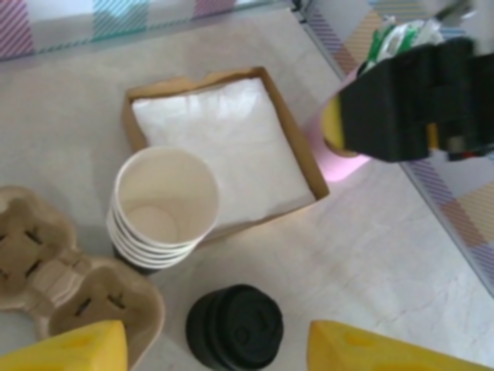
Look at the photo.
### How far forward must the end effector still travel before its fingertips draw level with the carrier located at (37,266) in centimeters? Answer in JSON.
{"result_cm": 26.5}

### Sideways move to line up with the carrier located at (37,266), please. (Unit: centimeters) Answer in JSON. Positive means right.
{"right_cm": -18.1}

